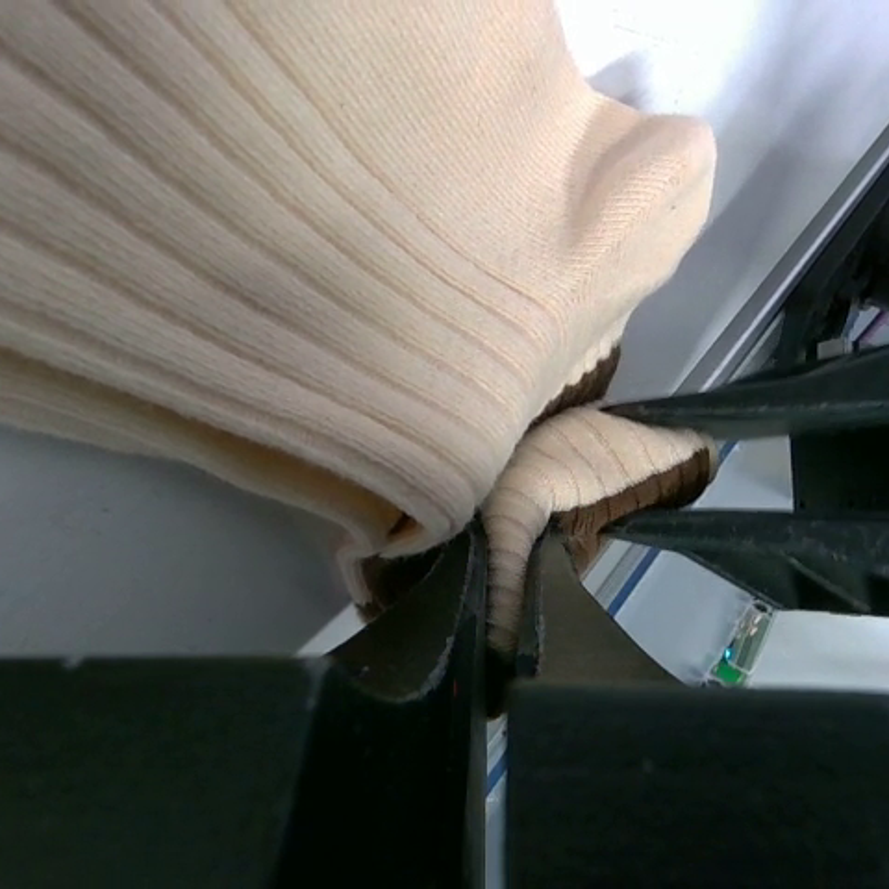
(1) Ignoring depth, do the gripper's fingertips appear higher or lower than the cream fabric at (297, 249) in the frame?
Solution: lower
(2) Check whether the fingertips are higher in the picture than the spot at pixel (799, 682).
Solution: yes
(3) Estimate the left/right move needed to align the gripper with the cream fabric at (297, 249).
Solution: left 0.02 metres
